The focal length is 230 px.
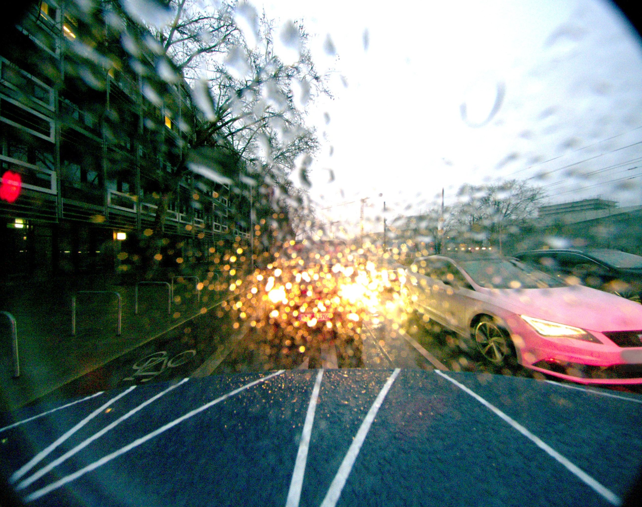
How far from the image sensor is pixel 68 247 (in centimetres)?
1586

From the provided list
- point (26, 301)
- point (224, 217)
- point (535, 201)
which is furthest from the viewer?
point (535, 201)

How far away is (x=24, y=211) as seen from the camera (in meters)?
10.6

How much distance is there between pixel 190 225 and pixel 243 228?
52.6 ft

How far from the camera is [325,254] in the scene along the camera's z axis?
17.0ft

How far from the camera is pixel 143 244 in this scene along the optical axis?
22155 mm

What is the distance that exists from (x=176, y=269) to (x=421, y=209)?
24787 millimetres

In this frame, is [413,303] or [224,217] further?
[224,217]

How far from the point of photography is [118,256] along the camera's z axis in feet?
52.9

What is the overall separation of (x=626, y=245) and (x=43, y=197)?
188ft

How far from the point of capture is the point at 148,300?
8228mm

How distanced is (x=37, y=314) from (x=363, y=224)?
146 ft

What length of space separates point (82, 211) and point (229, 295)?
10.6m

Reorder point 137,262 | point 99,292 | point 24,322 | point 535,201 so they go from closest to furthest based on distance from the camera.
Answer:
point 24,322 → point 99,292 → point 137,262 → point 535,201

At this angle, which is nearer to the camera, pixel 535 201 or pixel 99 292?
pixel 99 292

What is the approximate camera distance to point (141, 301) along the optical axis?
8078 mm

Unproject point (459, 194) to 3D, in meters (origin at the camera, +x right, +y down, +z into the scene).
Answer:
(41.17, -18.44, 67.70)

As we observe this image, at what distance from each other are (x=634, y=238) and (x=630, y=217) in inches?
112

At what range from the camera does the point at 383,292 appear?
31.2 ft

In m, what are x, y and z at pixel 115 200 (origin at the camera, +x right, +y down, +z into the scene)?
(-14.48, -3.91, 15.81)

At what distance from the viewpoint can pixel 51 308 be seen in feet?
22.5

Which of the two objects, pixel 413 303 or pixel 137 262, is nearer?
pixel 413 303

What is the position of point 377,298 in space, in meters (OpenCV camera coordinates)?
(2.37, 1.84, 9.65)
